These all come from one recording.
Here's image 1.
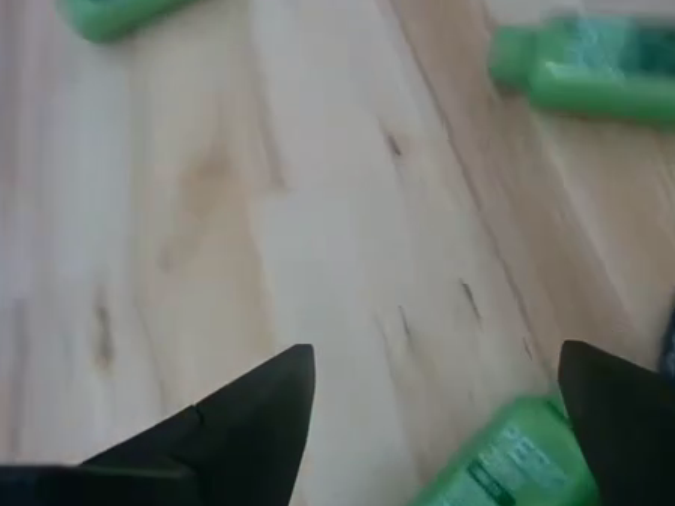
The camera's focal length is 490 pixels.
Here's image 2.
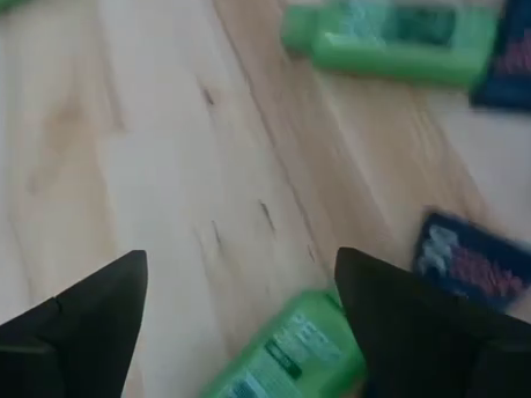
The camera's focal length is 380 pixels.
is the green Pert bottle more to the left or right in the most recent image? right
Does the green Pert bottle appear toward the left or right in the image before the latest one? right
